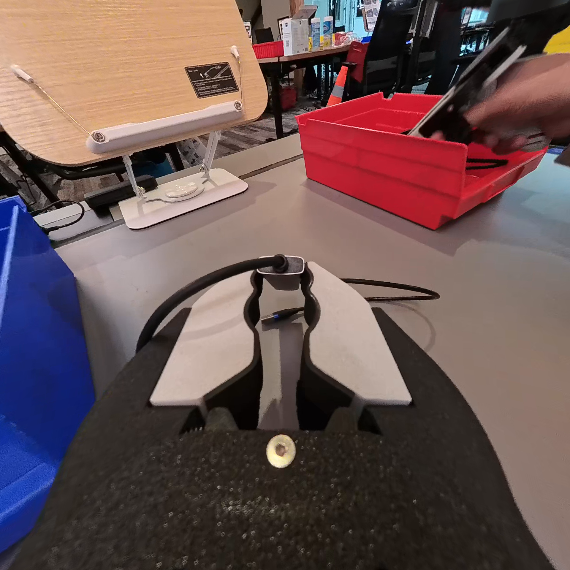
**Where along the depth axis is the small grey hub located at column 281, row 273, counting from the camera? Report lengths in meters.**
0.119 m

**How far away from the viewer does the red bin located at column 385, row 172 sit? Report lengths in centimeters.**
31.4 cm

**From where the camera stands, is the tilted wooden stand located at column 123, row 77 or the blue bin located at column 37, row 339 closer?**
The blue bin

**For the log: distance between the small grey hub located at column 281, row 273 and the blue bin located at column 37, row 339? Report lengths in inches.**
6.5 in

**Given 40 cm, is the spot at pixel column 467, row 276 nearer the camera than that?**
Yes

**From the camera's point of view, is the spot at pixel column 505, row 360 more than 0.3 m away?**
No

